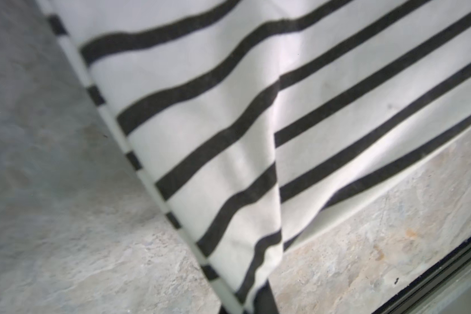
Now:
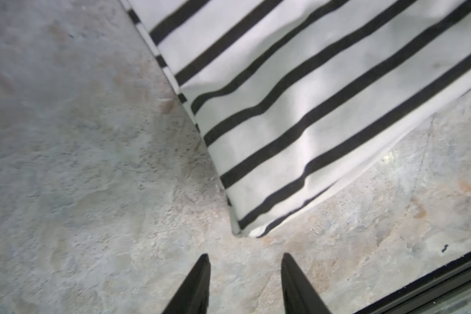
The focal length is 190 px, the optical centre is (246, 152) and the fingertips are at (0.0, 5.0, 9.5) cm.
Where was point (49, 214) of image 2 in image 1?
[40, 301]
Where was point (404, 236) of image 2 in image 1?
[368, 275]
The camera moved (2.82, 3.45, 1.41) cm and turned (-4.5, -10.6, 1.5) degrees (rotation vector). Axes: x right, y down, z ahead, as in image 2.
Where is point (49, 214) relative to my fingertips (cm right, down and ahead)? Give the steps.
Match in image 1: (40, 301)
Lens distortion: small
Corrected for the turn = (40, 301) rotated by (4.5, 10.6, -1.5) degrees = (115, 263)
Disparity in x = 115 - 49 = 66 px
Pixels from centre = 115 - 246 = -131 px
Depth = (focal length * move right - pixels from centre * move ahead) / disparity = (190 * 2.82 - (-131) * 1.41) / 66 = (535.8 - (-184.71)) / 66 = 720.51 / 66 = 10.9 cm
Right of the camera ≈ -11.4 cm
Down from the camera ≈ 3.3 cm
Offset = (right, down, depth) - fingertips = (-11.4, 3.3, 10.9) - (0.0, 5.0, 9.5) = (-11.4, -1.7, 1.4) cm
Between the fingers? no
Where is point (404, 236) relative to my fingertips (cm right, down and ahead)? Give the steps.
Match in image 1: (368, 275)
Lens distortion: small, but non-square pixels can throw off triangulation
Depth ≈ 17.3 cm
Right of the camera ≈ 14.4 cm
Down from the camera ≈ 7.2 cm
Offset = (right, down, depth) - fingertips = (14.4, 7.2, 17.3) - (0.0, 5.0, 9.5) = (14.4, 2.2, 7.8) cm
Between the fingers? no
